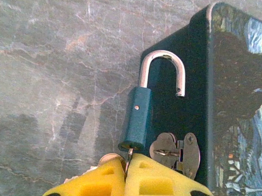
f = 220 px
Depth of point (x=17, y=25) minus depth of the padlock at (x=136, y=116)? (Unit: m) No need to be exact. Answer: about 0.05m
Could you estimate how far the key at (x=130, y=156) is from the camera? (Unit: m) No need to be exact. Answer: about 0.09m
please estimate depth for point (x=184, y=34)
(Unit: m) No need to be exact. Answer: about 0.12m
